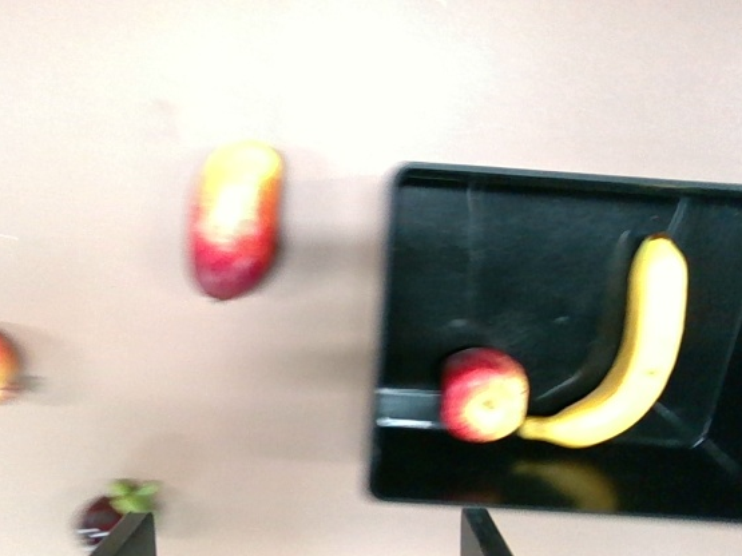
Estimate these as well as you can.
Input: Where in the image do you see an apple, and how far from the camera (in millimeters)?
Output: (483, 396), 400 mm
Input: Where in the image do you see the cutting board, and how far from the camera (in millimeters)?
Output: I don't see any cutting board in this image.
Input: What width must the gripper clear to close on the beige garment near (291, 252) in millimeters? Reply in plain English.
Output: I'd need a view that shows the beige garment, and this one doesn't.
